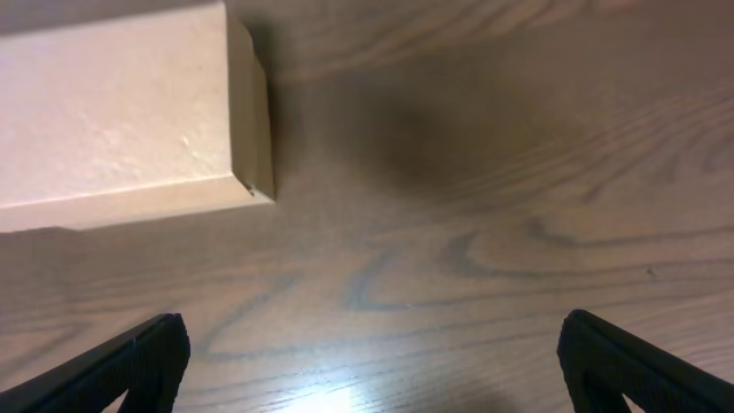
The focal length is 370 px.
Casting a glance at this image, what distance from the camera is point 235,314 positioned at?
32.2 cm

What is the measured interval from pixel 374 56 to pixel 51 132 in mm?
268

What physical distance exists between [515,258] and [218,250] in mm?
261

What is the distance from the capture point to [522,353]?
0.996ft

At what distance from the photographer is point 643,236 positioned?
0.316 metres

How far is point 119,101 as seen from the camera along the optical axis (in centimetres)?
25.5

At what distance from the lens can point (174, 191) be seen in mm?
251

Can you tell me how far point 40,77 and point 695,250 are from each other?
529 mm

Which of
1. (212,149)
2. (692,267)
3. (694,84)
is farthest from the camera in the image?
(694,84)

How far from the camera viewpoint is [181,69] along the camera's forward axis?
0.258 m

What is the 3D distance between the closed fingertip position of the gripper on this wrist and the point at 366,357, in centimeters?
23.4

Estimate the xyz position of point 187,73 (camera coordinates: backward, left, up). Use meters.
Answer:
(-0.257, 0.122, 0.091)

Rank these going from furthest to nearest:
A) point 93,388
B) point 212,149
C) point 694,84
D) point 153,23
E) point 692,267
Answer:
point 694,84 > point 692,267 > point 153,23 > point 212,149 > point 93,388

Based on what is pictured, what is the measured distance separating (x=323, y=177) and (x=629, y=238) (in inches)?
10.66

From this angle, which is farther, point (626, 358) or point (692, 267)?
point (692, 267)

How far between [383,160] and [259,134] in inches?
4.37

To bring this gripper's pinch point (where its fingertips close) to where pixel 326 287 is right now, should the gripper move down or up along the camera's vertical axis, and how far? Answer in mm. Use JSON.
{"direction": "down", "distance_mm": 37}

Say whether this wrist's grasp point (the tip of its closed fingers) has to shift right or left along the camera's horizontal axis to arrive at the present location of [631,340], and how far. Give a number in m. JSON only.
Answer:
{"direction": "right", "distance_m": 0.055}

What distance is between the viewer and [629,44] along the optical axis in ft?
1.152

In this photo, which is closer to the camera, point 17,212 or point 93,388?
point 93,388

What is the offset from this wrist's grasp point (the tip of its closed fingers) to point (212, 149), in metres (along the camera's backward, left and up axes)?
(-0.148, 0.099, 0.071)

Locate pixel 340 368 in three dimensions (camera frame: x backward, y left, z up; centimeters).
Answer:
(-30.9, 2.0, -13.6)

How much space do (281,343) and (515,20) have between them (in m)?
0.374

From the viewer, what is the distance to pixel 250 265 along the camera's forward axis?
0.330 meters

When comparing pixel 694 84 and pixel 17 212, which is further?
pixel 694 84

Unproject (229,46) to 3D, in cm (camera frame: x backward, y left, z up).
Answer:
(-26.4, 9.5, 11.3)

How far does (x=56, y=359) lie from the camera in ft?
1.060
